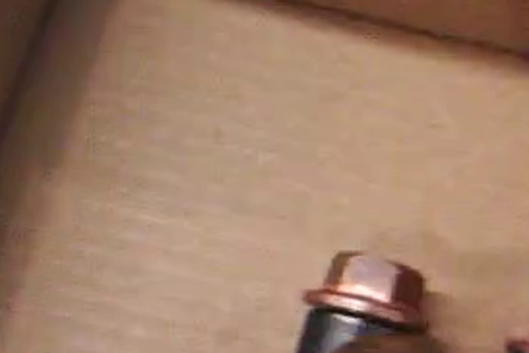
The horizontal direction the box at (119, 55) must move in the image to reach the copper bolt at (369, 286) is right.
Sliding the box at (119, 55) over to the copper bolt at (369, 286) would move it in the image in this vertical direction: down.
